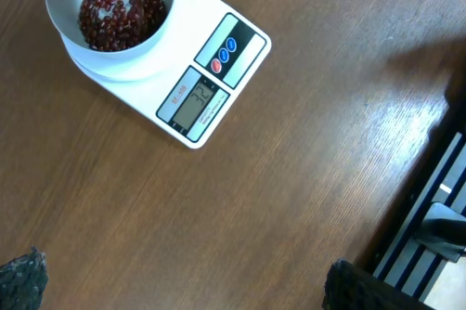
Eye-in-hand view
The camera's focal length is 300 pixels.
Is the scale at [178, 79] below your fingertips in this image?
no
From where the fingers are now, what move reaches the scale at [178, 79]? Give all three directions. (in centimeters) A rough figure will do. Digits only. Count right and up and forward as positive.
-1, 1, 27
